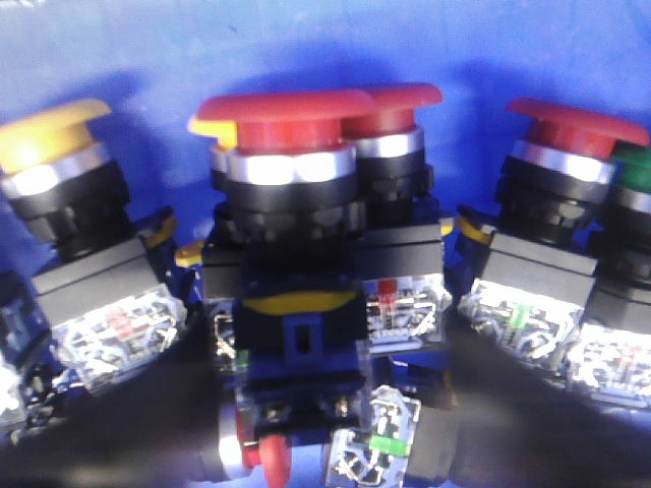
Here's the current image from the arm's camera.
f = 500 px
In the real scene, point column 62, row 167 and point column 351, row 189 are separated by 73 millimeters, point to point.
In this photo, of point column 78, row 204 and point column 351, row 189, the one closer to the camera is point column 351, row 189.
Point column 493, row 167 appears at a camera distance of 157 millimeters.
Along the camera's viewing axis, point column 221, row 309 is 107 millimeters out.
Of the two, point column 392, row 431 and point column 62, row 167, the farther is point column 392, row 431.
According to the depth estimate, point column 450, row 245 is 160 millimeters from the camera.
